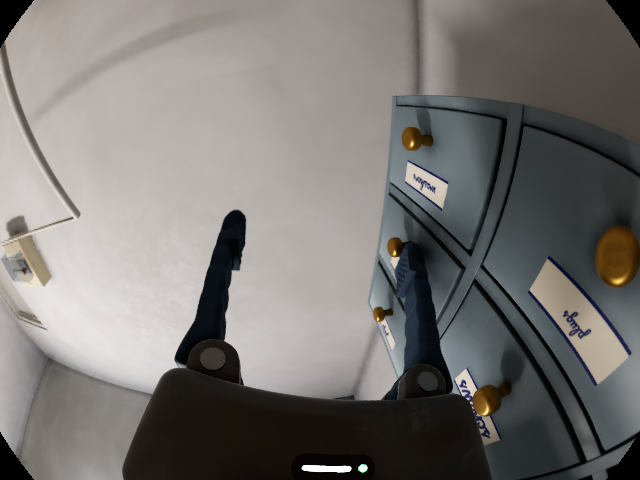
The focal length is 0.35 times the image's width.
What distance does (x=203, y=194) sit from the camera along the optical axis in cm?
44.0

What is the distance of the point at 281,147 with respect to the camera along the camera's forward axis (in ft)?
1.366

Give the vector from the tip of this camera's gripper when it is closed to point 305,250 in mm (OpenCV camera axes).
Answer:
(-40, 24, 382)

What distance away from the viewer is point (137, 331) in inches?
26.20

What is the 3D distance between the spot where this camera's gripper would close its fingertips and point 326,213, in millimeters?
341

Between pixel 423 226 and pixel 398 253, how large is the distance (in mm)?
32

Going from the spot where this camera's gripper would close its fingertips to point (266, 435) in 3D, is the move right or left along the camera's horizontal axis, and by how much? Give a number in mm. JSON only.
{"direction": "left", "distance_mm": 16}

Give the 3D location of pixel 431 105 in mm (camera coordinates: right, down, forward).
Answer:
(84, -102, 135)

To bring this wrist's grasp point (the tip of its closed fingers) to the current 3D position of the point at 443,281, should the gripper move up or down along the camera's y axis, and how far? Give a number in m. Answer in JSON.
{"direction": "down", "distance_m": 0.028}

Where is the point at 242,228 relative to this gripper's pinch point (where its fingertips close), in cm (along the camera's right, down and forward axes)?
(-5.8, -1.0, -2.6)

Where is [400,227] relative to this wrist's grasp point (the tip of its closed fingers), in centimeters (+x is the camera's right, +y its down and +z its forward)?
(7.7, -1.5, 3.7)

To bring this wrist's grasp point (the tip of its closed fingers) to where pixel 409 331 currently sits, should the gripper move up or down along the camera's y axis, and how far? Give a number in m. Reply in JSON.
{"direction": "down", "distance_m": 0.048}

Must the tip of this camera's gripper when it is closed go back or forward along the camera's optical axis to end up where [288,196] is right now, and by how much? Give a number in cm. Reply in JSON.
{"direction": "forward", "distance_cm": 29.9}

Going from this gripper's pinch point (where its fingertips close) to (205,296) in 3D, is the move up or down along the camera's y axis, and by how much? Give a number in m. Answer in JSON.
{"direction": "down", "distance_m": 0.022}

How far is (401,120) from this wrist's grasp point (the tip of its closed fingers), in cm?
13.4

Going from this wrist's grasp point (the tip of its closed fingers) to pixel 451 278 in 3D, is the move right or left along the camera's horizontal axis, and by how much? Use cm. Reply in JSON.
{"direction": "right", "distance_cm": 8.9}

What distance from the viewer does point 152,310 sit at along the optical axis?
0.608 m

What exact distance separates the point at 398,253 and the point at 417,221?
0.107 ft

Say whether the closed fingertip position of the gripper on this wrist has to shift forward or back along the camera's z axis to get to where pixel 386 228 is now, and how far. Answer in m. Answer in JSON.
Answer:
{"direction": "forward", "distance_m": 0.073}

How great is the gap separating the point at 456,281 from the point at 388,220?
12.0 centimetres
